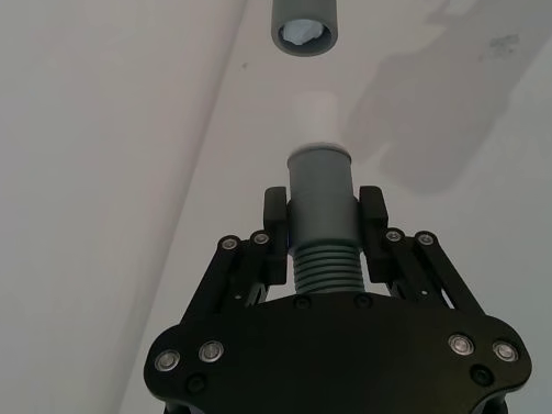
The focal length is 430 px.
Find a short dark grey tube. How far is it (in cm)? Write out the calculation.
Pixel: (320, 189)
Opposite edges: (288, 221), (357, 215)
Span in pixels = sqrt((357 - 288)^2 + (221 - 215)^2) = 69 px
Real span: about 2.5 cm
Depth = focal length * real span / span in pixels = 430 * 2.5 / 69 = 15.6 cm
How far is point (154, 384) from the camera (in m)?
0.093
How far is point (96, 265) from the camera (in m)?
0.377
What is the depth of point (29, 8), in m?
0.376
